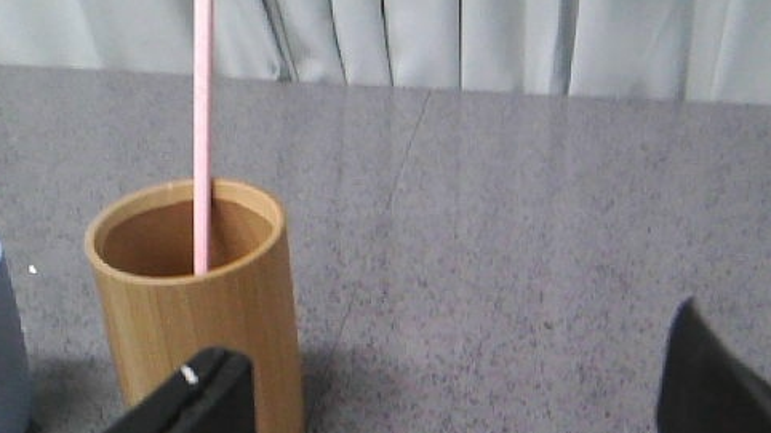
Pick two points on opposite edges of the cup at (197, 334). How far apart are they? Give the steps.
True span ≈ 7.7 cm
Edge pixels: (109, 343), (295, 325)
Span in the image = √((295 - 109)² + (343 - 325)²) = 187 px
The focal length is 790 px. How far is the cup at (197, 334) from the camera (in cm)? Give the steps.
Depth = focal length × true span / span in the image = 790 × 7.7 / 187 = 32.5 cm
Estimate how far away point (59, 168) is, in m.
0.65
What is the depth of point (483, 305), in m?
0.50
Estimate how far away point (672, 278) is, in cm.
52.2
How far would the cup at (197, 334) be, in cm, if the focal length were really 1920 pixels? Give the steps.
Depth = focal length × true span / span in the image = 1920 × 7.7 / 187 = 79.1 cm
